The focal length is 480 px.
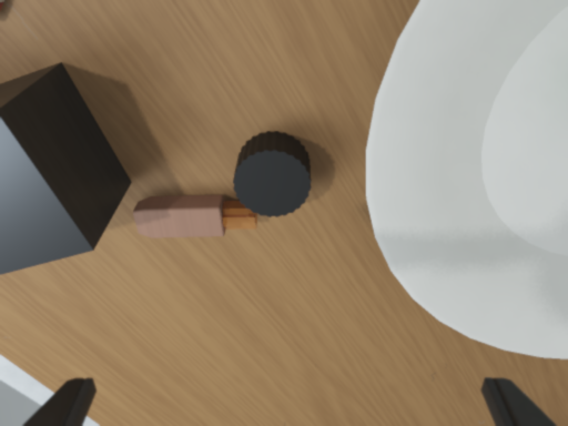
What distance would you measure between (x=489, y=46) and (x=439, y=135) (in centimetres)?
3.7

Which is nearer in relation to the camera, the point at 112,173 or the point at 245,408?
the point at 112,173

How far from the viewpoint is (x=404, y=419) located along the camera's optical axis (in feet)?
1.058

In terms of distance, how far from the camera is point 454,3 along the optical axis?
0.513ft

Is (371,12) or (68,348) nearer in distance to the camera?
(371,12)

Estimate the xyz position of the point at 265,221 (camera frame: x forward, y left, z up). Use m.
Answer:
(0.232, 0.009, -0.004)

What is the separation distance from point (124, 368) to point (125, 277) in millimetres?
78

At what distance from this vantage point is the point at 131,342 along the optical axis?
0.285 meters

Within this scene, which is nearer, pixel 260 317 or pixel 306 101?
pixel 306 101

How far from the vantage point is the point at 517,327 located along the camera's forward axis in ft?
0.793

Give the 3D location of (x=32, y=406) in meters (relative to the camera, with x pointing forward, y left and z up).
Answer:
(1.662, 0.873, -0.673)

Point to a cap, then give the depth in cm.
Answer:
(272, 174), 19.6 cm

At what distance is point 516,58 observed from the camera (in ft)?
0.594

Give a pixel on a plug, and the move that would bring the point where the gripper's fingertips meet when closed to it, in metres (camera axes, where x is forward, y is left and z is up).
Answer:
(191, 216), offset (0.108, 0.043, 0.037)

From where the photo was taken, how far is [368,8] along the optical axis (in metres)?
0.176

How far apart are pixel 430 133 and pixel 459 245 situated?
6.2 cm

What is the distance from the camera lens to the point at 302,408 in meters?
0.318

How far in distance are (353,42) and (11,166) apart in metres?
0.130

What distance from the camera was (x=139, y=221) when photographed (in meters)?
0.220
